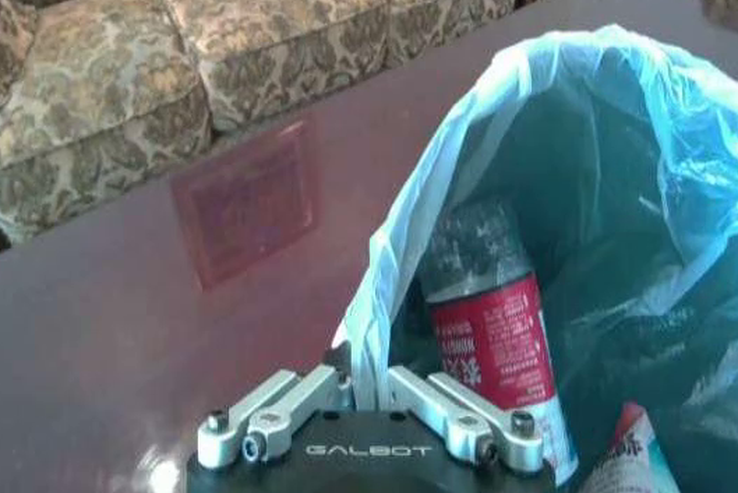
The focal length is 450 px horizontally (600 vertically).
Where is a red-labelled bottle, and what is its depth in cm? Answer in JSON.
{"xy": [491, 323], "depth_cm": 25.5}
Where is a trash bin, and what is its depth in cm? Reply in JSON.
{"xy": [604, 189], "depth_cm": 27.0}
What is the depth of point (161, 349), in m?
0.57
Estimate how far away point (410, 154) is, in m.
0.78
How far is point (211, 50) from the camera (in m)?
1.14
